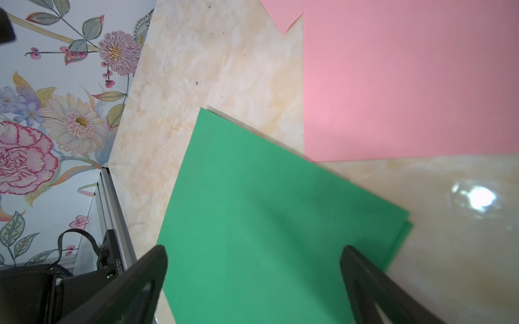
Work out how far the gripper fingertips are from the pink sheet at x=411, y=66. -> about 12.1 centimetres
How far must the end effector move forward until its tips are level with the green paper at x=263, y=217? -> about 3.5 centimetres
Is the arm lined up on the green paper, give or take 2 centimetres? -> yes
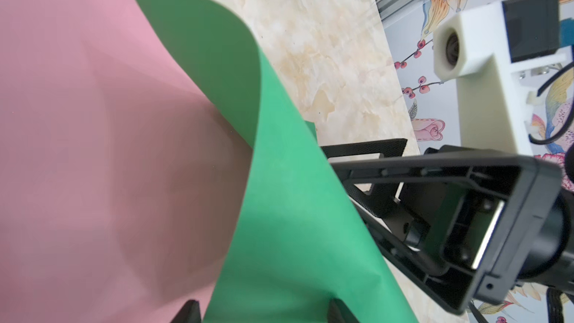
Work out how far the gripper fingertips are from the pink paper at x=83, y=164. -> about 9.6 centimetres
